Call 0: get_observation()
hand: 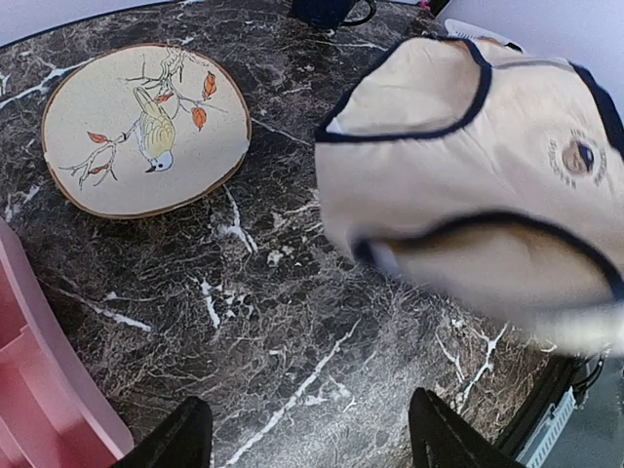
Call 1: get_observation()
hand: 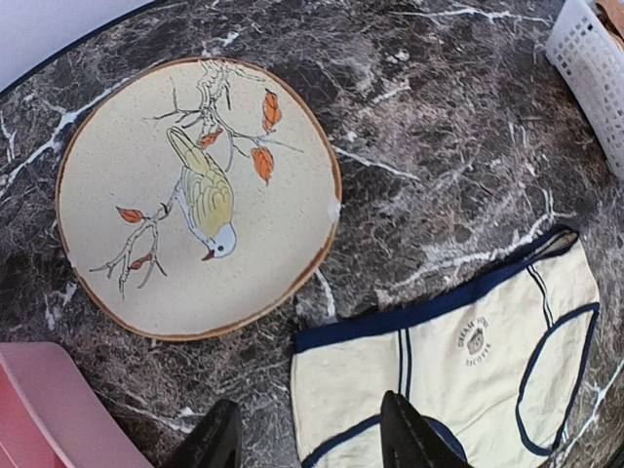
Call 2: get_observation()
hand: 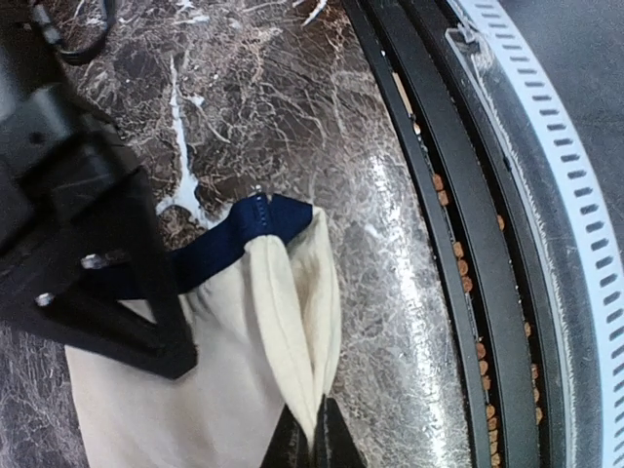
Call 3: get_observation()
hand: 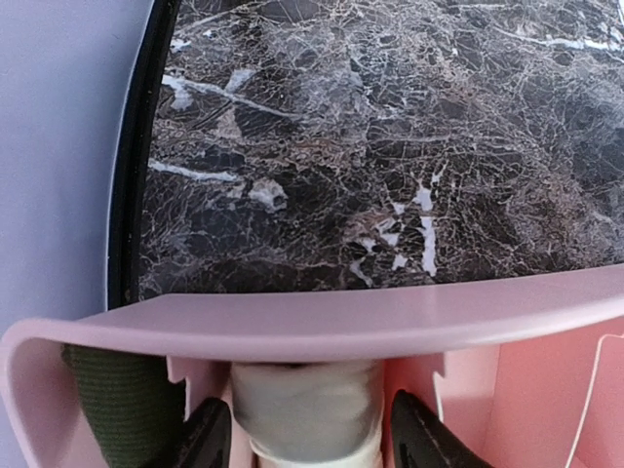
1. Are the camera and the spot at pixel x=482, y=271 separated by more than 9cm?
yes
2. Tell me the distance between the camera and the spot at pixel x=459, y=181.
The spot at pixel x=459, y=181 lies at roughly 13.9cm from the camera.
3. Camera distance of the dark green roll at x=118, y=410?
The dark green roll at x=118, y=410 sits 7.9cm from the camera.
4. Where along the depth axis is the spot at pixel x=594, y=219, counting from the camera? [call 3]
The depth of the spot at pixel x=594, y=219 is 13.3cm.
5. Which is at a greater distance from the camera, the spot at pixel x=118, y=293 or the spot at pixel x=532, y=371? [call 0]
Measured from the camera, the farther of the spot at pixel x=118, y=293 and the spot at pixel x=532, y=371 is the spot at pixel x=532, y=371.
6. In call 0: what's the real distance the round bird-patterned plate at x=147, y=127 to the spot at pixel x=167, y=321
Taking depth into account, the round bird-patterned plate at x=147, y=127 and the spot at pixel x=167, y=321 are 17.5cm apart.
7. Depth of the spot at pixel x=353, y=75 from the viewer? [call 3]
The spot at pixel x=353, y=75 appears at a camera distance of 14.0cm.
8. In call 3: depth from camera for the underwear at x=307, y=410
From where the picture was taken, the underwear at x=307, y=410 is about 8.0cm away.
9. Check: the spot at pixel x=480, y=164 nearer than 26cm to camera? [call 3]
yes
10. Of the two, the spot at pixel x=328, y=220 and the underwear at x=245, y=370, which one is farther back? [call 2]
Of the spot at pixel x=328, y=220 and the underwear at x=245, y=370, the more remote from the camera is the spot at pixel x=328, y=220.
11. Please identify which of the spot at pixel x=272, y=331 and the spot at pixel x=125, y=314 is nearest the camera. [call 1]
For the spot at pixel x=272, y=331 versus the spot at pixel x=125, y=314, closer to the camera is the spot at pixel x=125, y=314.
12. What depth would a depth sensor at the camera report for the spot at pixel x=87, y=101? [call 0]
In camera coordinates, the spot at pixel x=87, y=101 has a depth of 25.9cm.
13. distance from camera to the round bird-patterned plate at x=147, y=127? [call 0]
From where the picture was taken, the round bird-patterned plate at x=147, y=127 is about 27.7cm away.
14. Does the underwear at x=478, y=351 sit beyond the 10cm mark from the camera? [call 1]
yes
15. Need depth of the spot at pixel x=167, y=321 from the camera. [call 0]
The distance from the camera to the spot at pixel x=167, y=321 is 24.5cm.
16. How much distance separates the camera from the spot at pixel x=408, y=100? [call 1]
The depth of the spot at pixel x=408, y=100 is 26.4cm.
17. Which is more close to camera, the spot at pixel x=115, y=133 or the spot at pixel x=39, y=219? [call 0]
Between the spot at pixel x=115, y=133 and the spot at pixel x=39, y=219, the one more in the foreground is the spot at pixel x=39, y=219.
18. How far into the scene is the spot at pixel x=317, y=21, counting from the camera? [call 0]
The spot at pixel x=317, y=21 is at a depth of 42.1cm.
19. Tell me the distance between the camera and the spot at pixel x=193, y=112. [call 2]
The spot at pixel x=193, y=112 lies at roughly 17.3cm from the camera.
